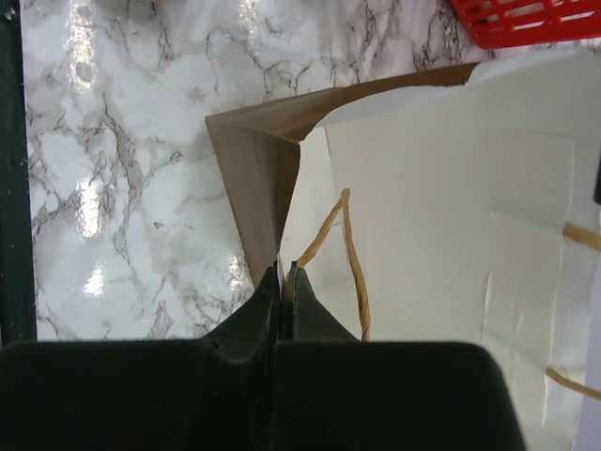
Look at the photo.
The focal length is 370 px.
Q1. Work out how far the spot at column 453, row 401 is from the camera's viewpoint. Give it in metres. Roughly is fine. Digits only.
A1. 0.03

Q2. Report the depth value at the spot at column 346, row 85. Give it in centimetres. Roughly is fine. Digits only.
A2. 38

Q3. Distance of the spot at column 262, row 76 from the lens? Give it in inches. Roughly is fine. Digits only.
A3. 14

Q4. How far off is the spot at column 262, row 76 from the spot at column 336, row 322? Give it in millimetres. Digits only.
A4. 320

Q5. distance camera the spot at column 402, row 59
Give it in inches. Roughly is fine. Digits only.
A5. 15

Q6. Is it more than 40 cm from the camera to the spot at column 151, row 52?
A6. No.

